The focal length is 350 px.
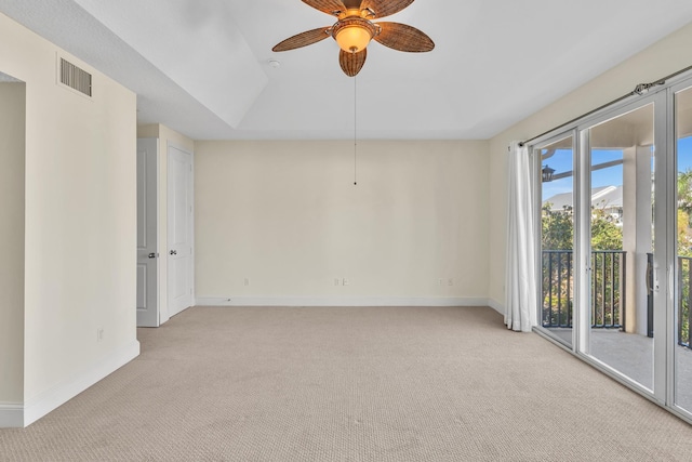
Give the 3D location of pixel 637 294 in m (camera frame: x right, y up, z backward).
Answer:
(2.62, -0.57, -3.11)

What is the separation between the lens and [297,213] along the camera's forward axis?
569 centimetres

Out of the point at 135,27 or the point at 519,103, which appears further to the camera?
the point at 519,103

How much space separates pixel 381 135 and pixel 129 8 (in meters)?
3.64

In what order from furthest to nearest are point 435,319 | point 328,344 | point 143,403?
1. point 435,319
2. point 328,344
3. point 143,403

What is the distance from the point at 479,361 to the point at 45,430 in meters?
3.48

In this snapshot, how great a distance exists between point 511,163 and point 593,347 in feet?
7.51

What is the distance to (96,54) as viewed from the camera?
2.69 meters

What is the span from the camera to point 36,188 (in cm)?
243

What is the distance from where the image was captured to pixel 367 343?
12.9ft

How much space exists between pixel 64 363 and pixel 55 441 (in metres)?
0.69

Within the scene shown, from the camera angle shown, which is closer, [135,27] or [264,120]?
[135,27]

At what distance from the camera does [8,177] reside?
2.35 meters

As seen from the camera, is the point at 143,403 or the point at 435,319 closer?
the point at 143,403

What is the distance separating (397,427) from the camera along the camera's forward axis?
2.30 m

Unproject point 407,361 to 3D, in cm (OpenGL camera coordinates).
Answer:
(60, -128, -340)

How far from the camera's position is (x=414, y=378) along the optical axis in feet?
9.99

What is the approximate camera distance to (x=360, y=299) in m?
5.66

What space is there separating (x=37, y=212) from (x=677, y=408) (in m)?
4.69

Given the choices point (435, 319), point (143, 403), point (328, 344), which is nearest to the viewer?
point (143, 403)

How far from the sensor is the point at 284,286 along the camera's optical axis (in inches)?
225

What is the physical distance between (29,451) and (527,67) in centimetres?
473

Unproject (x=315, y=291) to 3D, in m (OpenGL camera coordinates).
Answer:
(-0.51, -1.00, -5.71)
